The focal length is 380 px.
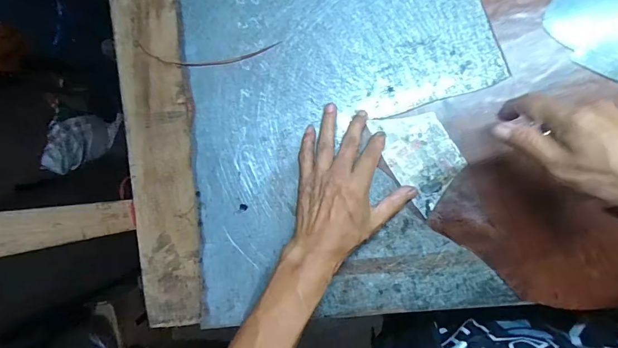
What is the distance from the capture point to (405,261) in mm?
421

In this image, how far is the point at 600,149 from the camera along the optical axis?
0.922 ft

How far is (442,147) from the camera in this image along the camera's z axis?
0.417 metres

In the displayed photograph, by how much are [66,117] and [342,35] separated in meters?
1.140

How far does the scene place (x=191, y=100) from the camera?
0.465 m

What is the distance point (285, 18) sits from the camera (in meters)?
0.452

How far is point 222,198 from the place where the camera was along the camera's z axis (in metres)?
0.454

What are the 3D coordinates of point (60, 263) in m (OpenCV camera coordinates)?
(-0.692, 0.249, 1.058)

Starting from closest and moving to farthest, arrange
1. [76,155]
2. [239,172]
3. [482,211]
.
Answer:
[482,211]
[239,172]
[76,155]

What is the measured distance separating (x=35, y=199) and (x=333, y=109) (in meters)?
1.148

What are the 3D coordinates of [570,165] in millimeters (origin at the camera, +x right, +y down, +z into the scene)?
(203, -7, 296)

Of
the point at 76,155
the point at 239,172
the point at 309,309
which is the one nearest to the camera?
the point at 309,309

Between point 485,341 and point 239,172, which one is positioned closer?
point 485,341

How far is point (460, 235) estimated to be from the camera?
0.411 meters

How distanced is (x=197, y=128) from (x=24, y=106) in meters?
0.985

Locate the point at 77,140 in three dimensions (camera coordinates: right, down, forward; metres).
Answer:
(-0.773, -0.111, 1.267)

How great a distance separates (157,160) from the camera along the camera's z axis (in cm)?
47.6

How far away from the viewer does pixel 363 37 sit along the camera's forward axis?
17.25 inches

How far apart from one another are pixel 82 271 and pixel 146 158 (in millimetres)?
829

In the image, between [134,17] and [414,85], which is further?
[134,17]

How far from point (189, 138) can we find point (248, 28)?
15.1cm

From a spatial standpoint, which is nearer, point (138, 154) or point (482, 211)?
point (482, 211)

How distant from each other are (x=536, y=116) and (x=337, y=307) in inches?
10.90
